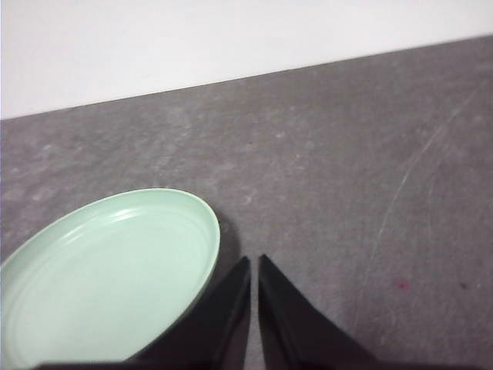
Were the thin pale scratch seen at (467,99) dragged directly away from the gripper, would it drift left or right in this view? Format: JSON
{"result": "right"}
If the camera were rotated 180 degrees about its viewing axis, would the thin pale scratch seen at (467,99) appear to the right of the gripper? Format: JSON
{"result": "no"}
